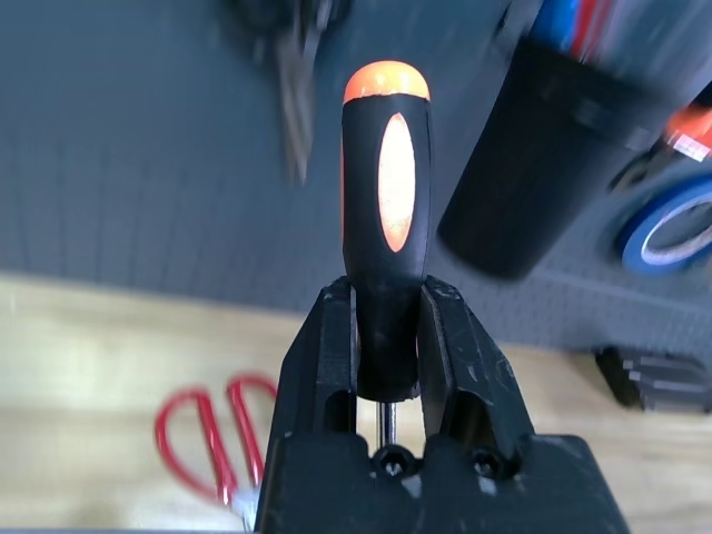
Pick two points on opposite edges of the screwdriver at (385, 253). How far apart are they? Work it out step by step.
Real size ≈ 2.1 cm
Edges: (343, 253), (425, 253)
Size in the image = 425 - 343 = 82 px
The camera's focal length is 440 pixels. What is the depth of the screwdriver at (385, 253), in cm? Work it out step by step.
Distance from the camera = focal length × real size / size in the image = 440 × 2.1 / 82 = 11.3 cm
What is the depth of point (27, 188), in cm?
28.7
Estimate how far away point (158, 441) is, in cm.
31.0
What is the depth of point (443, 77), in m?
0.269
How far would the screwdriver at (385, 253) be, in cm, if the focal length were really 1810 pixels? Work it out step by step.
Distance from the camera = focal length × real size / size in the image = 1810 × 2.1 / 82 = 46.4 cm
